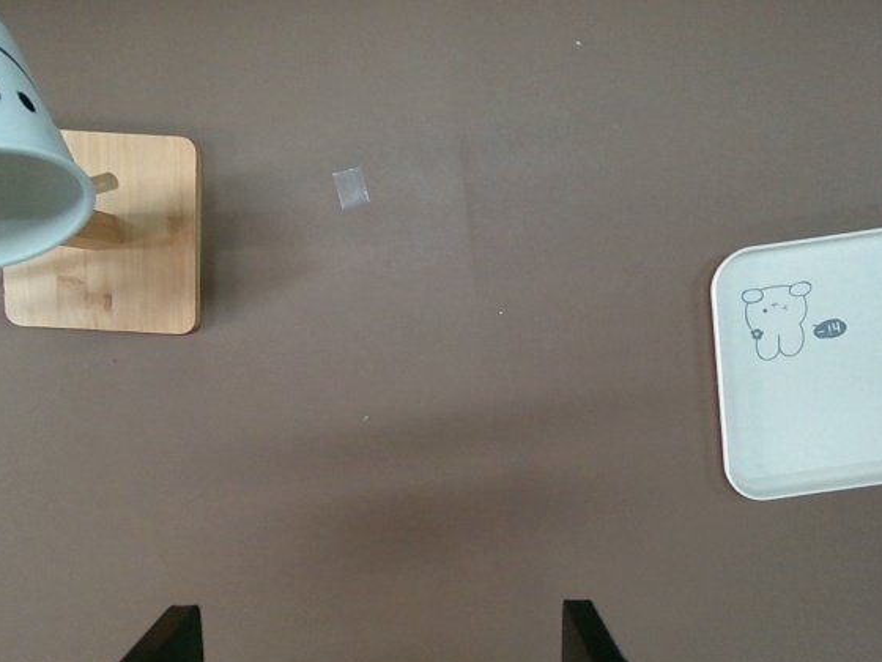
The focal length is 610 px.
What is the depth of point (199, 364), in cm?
52.5
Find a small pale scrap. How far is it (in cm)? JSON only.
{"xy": [352, 189], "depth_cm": 50.5}
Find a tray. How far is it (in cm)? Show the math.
Pixel: (818, 316)
Endpoints: (816, 239), (834, 489)
Span in pixels = √((834 - 816)² + (489 - 239)²) = 251 px
Physical span ≈ 21.7 cm
Distance from the camera = focal length × physical span / span in pixels = 610 × 21.7 / 251 = 52.7 cm
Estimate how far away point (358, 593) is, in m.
0.553
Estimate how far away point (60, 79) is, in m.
0.494
